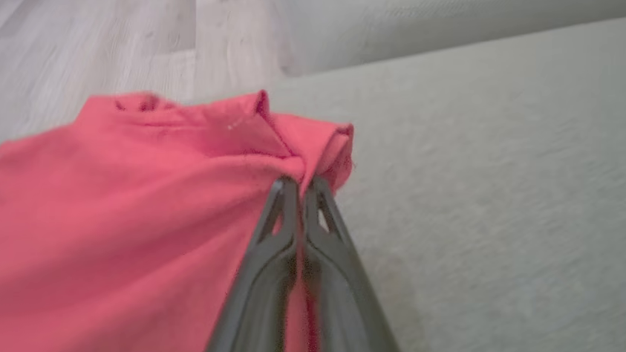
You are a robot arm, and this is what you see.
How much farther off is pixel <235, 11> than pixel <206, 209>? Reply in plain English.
Around 1.063 meters, I think.

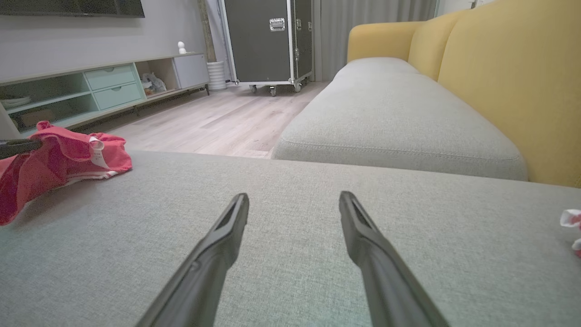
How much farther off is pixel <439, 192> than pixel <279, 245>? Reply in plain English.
Around 0.071 meters, I think.

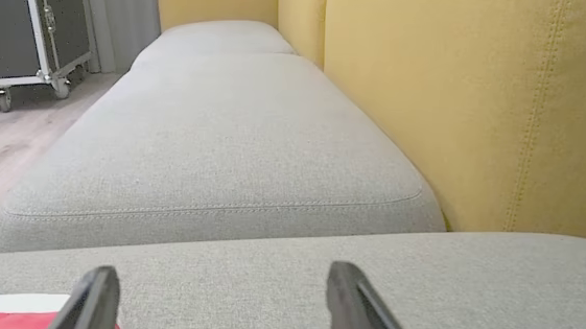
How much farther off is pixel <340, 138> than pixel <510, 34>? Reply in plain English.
Around 0.191 meters, I think.

